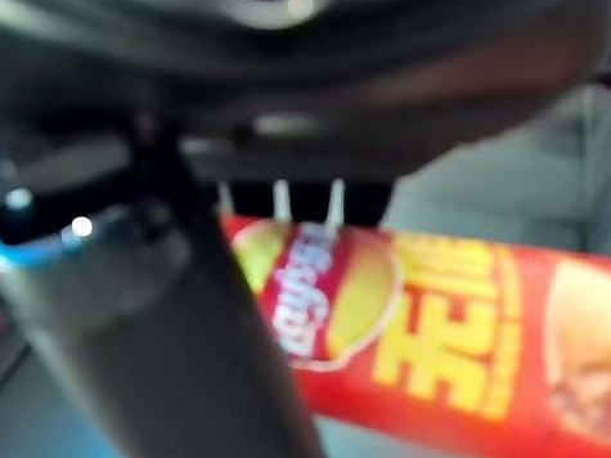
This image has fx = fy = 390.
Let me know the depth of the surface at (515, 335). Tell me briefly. 0.072 metres, roughly.
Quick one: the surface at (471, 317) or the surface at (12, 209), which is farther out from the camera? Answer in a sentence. The surface at (471, 317) lies farther out.
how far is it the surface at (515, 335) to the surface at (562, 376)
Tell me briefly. Roughly 0.010 metres in a straight line.
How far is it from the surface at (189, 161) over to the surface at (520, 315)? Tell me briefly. 0.067 metres or so.
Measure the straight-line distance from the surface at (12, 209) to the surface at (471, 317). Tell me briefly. Somewhere around 0.077 metres.
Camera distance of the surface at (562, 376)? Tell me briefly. Somewhere near 0.069 metres.
